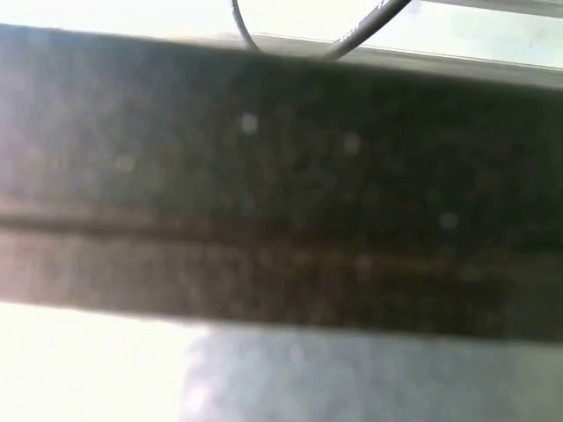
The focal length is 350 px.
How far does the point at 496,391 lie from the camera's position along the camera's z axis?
0.562 ft

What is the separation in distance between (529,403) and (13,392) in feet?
0.810

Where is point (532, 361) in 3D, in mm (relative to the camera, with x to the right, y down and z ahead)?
(127, 72, 172)

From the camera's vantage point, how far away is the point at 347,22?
0.193m

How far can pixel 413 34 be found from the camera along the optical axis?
0.659 feet

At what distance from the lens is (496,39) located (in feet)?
0.667

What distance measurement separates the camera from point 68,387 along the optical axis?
160 mm

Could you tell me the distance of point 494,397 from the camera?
6.73 inches

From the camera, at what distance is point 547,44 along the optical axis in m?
0.204

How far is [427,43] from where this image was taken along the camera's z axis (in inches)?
7.92

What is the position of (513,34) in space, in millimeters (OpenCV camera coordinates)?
(138, -108, 204)

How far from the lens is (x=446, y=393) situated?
170mm

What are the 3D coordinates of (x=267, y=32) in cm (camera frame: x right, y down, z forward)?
(-0.7, -10.3, 19.3)

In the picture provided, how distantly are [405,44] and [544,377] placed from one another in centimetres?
19.3
